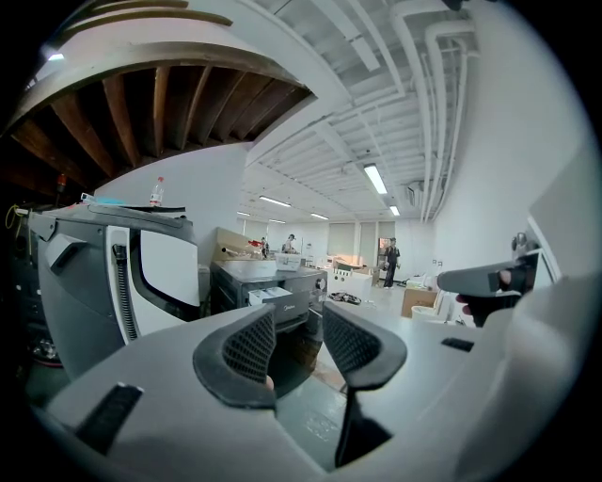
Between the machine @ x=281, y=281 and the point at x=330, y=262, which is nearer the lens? The machine @ x=281, y=281
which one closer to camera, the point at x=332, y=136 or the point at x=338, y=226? The point at x=332, y=136
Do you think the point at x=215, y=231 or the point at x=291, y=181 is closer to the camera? The point at x=215, y=231
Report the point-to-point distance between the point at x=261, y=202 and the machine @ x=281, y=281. 4.10 m
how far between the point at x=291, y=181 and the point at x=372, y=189 1.95 m
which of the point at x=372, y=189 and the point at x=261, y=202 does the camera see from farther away The point at x=261, y=202
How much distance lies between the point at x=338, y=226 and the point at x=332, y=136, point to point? 3.94 m
